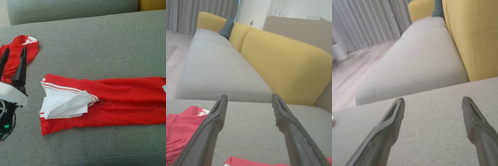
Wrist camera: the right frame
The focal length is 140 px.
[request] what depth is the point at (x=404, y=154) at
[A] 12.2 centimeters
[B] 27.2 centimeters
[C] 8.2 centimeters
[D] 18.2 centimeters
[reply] B
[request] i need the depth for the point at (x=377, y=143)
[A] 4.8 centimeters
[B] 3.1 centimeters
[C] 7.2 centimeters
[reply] C
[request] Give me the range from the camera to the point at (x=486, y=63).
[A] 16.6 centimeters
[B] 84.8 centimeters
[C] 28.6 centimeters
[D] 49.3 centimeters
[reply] D
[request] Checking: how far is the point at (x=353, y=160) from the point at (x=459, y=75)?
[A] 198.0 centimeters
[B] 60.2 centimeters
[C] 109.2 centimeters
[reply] B
